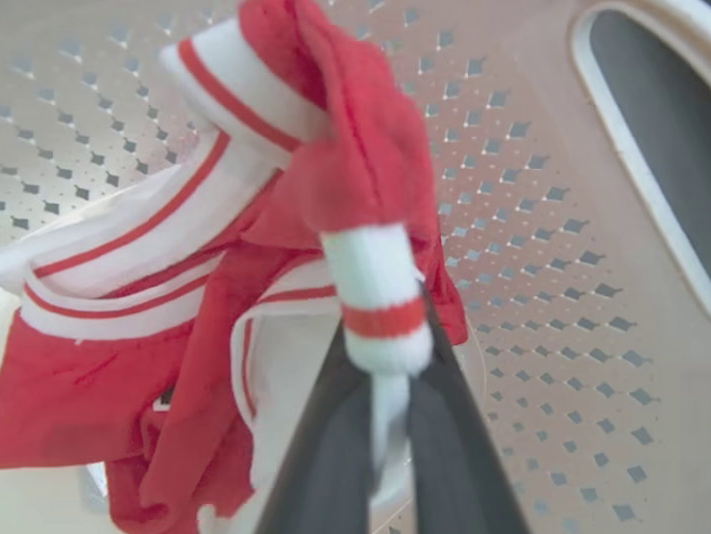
For point column 153, row 17 versus point column 73, row 508, closer to the camera is point column 153, row 17.
For point column 534, row 417 versus point column 508, row 50, closer to the camera is point column 508, row 50.
For point column 60, row 434 versus point column 507, row 142, closer to the camera is point column 507, row 142.
Seen from the camera, the striped garment at pixel column 166, row 313 lies at a depth of 7.4 in.
